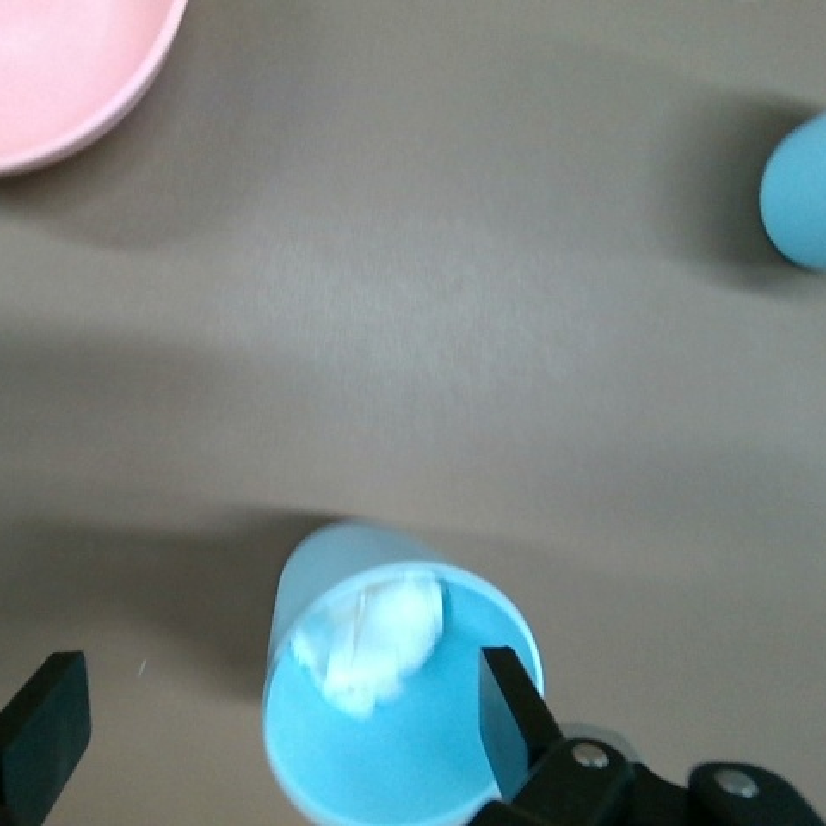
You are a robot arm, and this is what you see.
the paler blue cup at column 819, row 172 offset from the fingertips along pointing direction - 7.1 centimeters.
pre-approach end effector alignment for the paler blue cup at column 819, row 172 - Right: 17.6 centimeters, up: 13.4 centimeters.
